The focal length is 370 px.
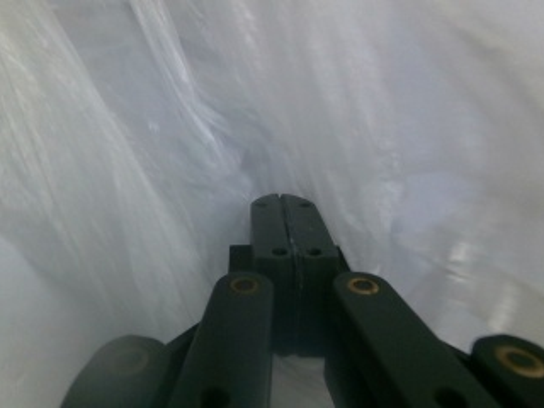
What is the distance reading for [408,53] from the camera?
128 mm

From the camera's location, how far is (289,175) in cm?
12.4

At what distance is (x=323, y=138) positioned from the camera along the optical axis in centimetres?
12.1

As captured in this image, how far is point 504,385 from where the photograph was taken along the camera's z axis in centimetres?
5.4

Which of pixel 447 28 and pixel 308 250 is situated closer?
pixel 308 250

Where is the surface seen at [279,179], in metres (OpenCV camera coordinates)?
(0.002, -0.008, 0.124)

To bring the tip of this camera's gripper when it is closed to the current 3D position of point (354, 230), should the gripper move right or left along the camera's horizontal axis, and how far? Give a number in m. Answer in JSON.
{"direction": "right", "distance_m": 0.026}

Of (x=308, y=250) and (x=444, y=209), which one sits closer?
(x=308, y=250)

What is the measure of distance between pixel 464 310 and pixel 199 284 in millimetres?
87

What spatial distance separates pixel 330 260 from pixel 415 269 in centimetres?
5.8

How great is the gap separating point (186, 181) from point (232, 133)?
22mm

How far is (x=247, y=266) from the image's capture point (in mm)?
87

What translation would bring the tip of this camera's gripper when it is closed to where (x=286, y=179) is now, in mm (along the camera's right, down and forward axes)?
(3, -15, 11)

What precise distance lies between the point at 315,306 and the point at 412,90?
0.088 m

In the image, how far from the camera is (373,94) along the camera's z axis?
12.6 centimetres

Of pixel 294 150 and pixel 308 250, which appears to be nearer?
pixel 308 250

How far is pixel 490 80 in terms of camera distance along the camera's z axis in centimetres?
12.7

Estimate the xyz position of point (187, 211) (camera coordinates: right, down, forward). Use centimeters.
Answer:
(-2.6, 0.2, 11.2)

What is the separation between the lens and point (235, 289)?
72 millimetres

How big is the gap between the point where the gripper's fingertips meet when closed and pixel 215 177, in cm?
2.5

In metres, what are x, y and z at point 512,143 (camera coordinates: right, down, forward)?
(0.081, -0.021, 0.130)

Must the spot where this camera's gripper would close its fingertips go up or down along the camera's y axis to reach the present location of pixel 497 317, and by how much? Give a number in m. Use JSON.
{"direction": "down", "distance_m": 0.031}

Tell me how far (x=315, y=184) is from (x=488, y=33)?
74mm

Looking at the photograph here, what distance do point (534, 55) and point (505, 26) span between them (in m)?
0.013

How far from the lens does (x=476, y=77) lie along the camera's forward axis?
0.419ft
